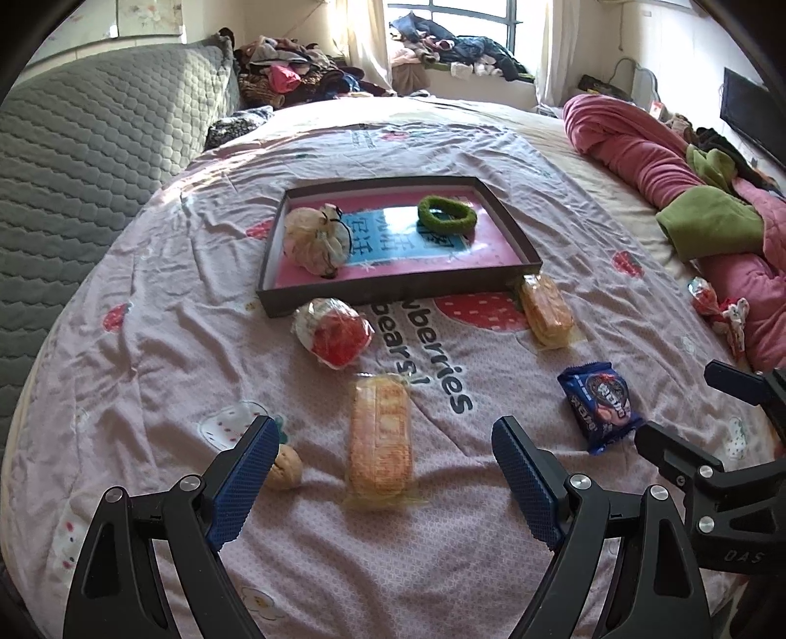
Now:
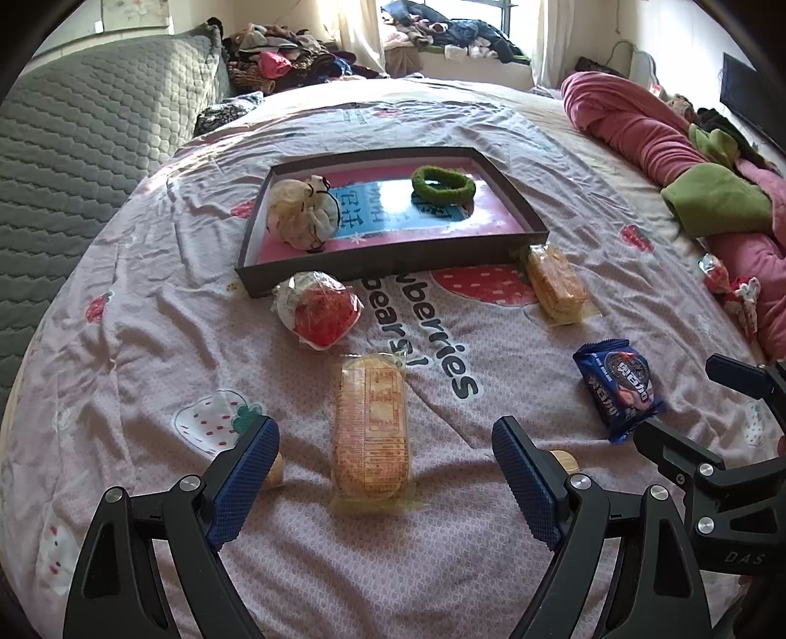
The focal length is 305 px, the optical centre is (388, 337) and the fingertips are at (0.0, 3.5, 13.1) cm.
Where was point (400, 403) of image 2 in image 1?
[405, 417]
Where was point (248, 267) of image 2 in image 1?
[268, 290]
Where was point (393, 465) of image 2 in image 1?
[399, 468]
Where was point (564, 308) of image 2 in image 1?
[552, 334]
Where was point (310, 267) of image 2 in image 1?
[326, 293]
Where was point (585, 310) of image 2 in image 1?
[572, 336]
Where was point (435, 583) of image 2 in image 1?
[433, 569]
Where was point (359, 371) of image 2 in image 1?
[371, 389]
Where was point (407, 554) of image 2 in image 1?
[409, 544]
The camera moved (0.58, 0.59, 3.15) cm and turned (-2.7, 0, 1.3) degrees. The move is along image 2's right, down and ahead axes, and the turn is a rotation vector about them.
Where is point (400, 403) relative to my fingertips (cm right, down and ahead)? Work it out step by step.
Match in image 1: (405, 417)
Lens distortion: small
With the camera's turn undone = (405, 417) rotated by (2.7, 0, -1.3) degrees = (406, 401)
Parallax in x = 406 − 400 = 6 px, too small to triangulate
Depth ≈ 17.2 cm
Right of the camera = (x − centre x) × depth ÷ focal length = (400 − 388) × 17.2 ÷ 305 = 0.7 cm
Down from the camera = (y − centre y) × depth ÷ focal length = (403 − 337) × 17.2 ÷ 305 = 3.7 cm
Offset = (right, down, depth) − fingertips = (0.7, 3.7, 17.2) − (0.0, 3.5, 13.1) = (0.7, 0.2, 4.1) cm
Would the fingertips close on that exact spot? no
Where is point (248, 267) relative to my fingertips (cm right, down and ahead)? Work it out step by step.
Match in image 1: (268, 290)
Lens distortion: too large to triangulate
Depth ≈ 24.3 cm
Right of the camera ≈ -12.3 cm
Down from the camera ≈ -6.2 cm
Offset = (right, down, depth) − fingertips = (-12.3, -6.2, 24.3) − (0.0, 3.5, 13.1) = (-12.3, -9.7, 11.2) cm
Would the fingertips close on that exact spot? no
